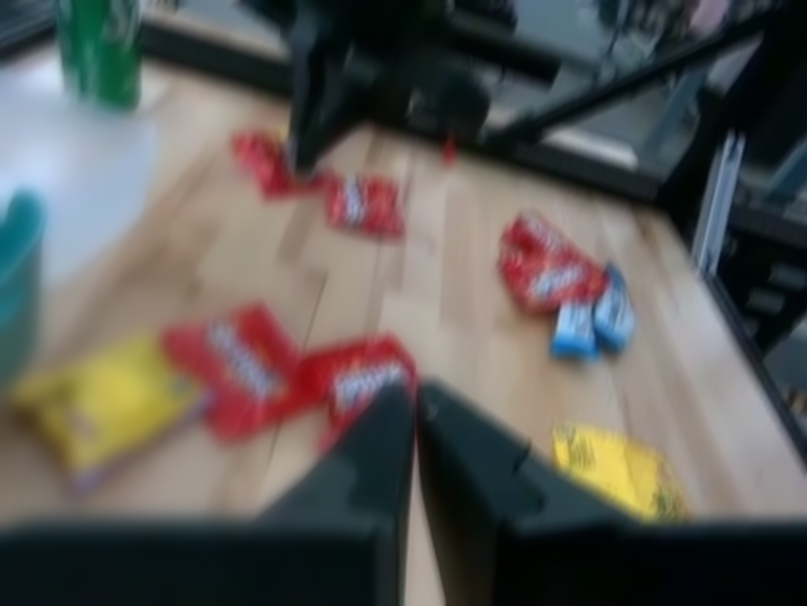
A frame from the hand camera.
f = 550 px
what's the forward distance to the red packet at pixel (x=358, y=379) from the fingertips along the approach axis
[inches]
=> ~8 inches
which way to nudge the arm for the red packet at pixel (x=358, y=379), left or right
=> left
